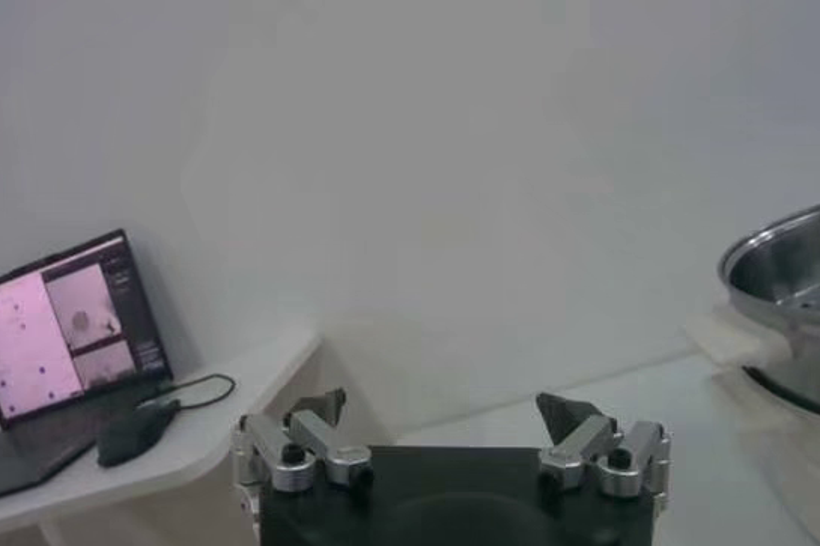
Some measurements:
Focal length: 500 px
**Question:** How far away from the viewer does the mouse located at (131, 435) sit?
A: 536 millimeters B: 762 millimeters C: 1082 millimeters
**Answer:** A

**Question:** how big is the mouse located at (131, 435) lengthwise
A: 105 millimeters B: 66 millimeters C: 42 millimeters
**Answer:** A

